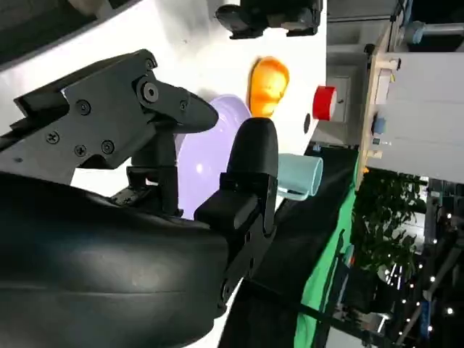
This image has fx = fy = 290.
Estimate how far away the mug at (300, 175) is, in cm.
59.3
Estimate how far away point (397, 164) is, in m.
2.31
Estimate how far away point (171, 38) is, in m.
0.28
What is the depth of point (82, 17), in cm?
90.0
